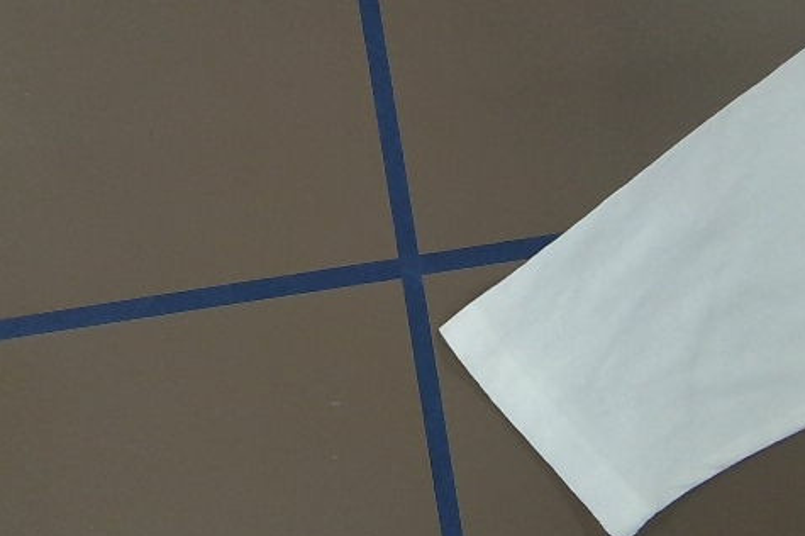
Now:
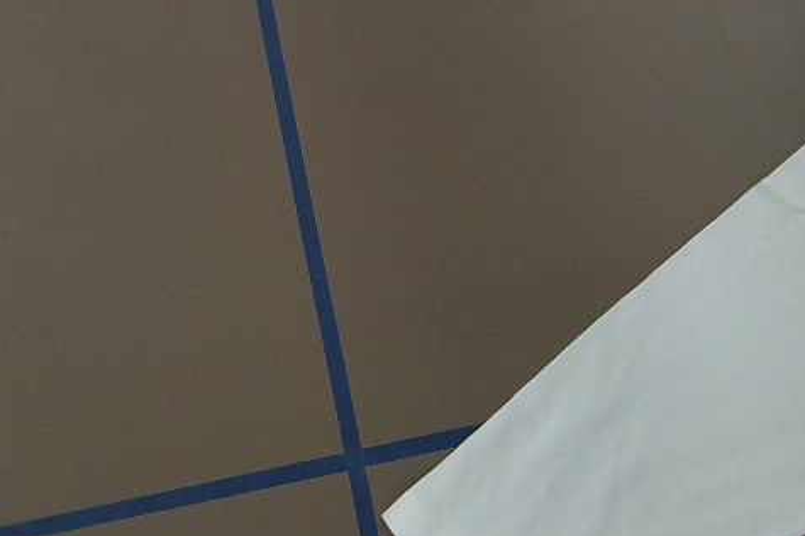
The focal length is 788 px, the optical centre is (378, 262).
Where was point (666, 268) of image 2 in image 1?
[794, 64]
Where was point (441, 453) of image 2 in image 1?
[511, 264]
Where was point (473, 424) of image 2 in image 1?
[551, 234]
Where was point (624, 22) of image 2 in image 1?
out of view
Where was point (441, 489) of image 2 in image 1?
[509, 304]
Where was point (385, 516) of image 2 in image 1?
[443, 330]
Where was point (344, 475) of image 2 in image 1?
[398, 283]
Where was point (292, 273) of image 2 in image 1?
[345, 46]
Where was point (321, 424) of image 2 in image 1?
[373, 224]
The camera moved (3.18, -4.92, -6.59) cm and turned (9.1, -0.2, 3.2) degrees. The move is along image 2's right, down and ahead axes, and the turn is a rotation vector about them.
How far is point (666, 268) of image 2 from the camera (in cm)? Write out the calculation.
In image 1: (794, 64)
Lens distortion: small
Corrected for the turn = (794, 64) rotated by (-9.1, 0.2, -3.2) degrees = (778, 171)
Disparity in x = 778 - 666 = 112 px
Pixels from centre = 778 - 378 = 400 px
Depth = (focal length * move right - pixels from centre * move ahead) / disparity = (788 * 3.18 - 400 * (-6.59)) / 112 = (2505.84 - (-2636)) / 112 = 5141.84 / 112 = 45.9 cm
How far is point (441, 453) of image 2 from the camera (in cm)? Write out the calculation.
In image 1: (511, 264)
Lens distortion: small
Corrected for the turn = (511, 264) rotated by (-9.1, 0.2, -3.2) degrees = (519, 383)
Disparity in x = 519 - 441 = 78 px
Pixels from centre = 519 - 378 = 141 px
Depth = (focal length * move right - pixels from centre * move ahead) / disparity = (788 * 3.18 - 141 * (-6.59)) / 78 = (2505.84 - (-929.19)) / 78 = 3435.03 / 78 = 44.0 cm
